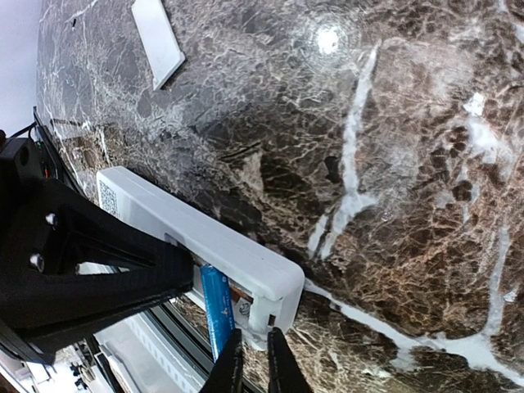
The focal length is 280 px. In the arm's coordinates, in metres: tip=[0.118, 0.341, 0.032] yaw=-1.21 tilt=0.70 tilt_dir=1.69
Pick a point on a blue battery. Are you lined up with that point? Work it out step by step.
Blue battery: at (219, 310)
Spot straight below the gripper: (290, 308)
Gap right in the picture ≈ -0.015 m
Gap up in the picture ≈ 0.008 m
Picture right, in the arm's axes = (cos(yaw), sin(yaw)) = (cos(-1.21), sin(-1.21)) = (0.353, -0.936)
Picture up, in the arm's axes = (-sin(yaw), cos(yaw)) = (0.936, 0.353)
Move = gap right · picture right + gap up · picture up = -0.015 · (0.353, -0.936) + 0.008 · (0.936, 0.353) = (0.002, 0.017) m
Target = tip + move = (0.118, 0.341) + (0.002, 0.017) = (0.120, 0.358) m
Distance to move = √(0.002² + 0.017²) = 0.017 m
Lined up (within 0.02 m)? 0.017 < 0.02, so yes
